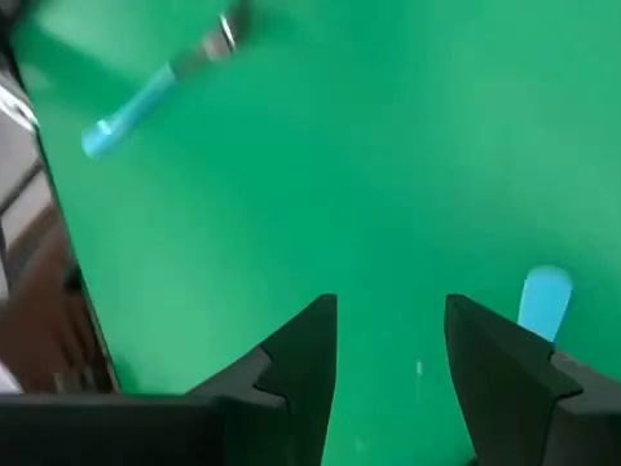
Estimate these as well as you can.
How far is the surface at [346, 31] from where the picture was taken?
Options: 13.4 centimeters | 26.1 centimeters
26.1 centimeters
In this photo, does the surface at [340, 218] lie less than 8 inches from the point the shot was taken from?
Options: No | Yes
No
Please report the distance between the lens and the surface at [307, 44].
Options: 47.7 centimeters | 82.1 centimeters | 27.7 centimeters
27.7 centimeters
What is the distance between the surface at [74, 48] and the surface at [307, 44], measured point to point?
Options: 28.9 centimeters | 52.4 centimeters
28.9 centimeters
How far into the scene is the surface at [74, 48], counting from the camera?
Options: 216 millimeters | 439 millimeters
439 millimeters
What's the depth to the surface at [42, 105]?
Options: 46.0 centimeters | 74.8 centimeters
46.0 centimeters
